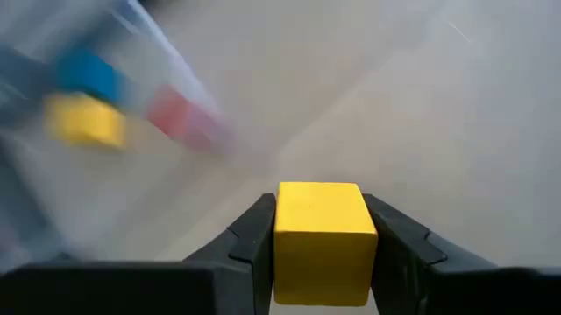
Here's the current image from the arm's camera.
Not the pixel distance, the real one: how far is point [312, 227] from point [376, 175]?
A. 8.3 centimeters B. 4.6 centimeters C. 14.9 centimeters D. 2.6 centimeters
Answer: C.
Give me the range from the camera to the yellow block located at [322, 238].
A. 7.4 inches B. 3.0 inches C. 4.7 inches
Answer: B.
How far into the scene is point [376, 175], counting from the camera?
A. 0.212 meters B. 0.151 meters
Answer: A.
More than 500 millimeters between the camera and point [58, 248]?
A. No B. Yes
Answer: A.
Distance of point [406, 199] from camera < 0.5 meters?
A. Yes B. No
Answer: A.
